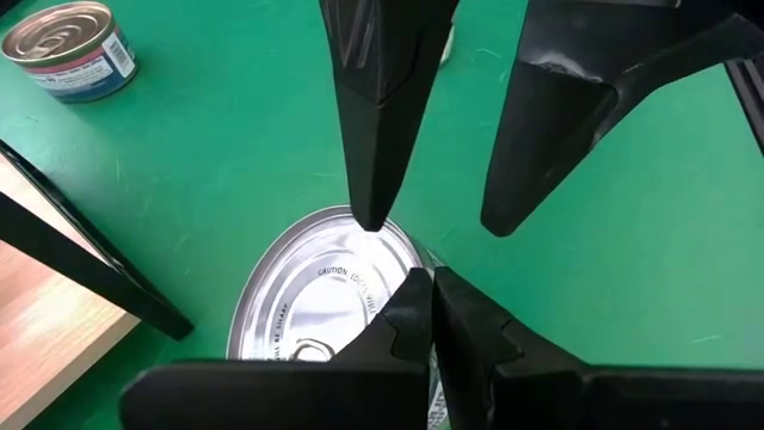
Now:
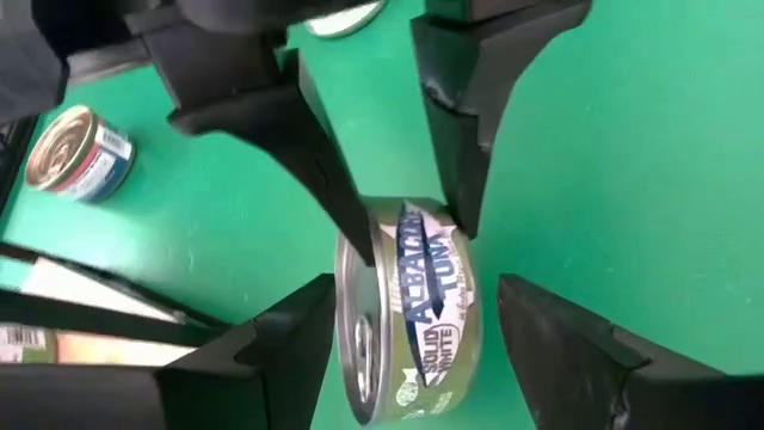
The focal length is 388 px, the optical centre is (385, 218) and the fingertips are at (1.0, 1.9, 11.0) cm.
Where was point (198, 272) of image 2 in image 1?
[147, 222]
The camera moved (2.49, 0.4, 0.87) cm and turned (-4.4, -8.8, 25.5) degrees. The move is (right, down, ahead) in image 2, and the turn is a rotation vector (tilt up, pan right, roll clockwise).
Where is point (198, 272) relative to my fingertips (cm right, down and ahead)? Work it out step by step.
Match in image 1: (147, 222)
Lens distortion: small
With the camera's turn undone = (147, 222) rotated by (4.4, 8.8, -25.5) degrees = (238, 275)
Disparity in x = 238 - 198 = 40 px
Pixels from centre = 238 - 385 = -147 px
Depth = (focal length × move right - pixels from centre × move ahead) / disparity = (388 × 2.49 - (-147) × 0.87) / 40 = (966.12 - (-127.89)) / 40 = 1094.01 / 40 = 27.4 cm
Right of the camera = (x - centre x) × depth / focal length = (198 - 385) × 27.4 / 388 = -13.2 cm
Down from the camera = (y - centre y) × depth / focal length = (272 - 218) × 27.4 / 388 = 3.8 cm
Offset = (right, down, depth) - fingertips = (-13.2, 3.8, 27.4) - (1.0, 1.9, 11.0) = (-14.2, 1.9, 16.4) cm
Would closing now pinch that exact spot? no
